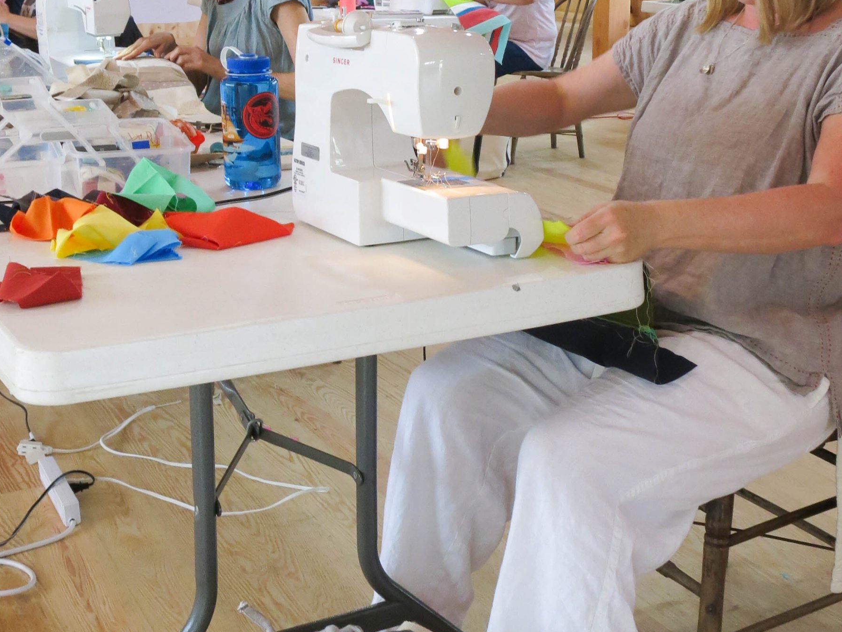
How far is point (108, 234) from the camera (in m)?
1.488
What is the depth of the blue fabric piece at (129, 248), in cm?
147.5
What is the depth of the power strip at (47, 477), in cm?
248.4
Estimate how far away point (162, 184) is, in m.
1.710
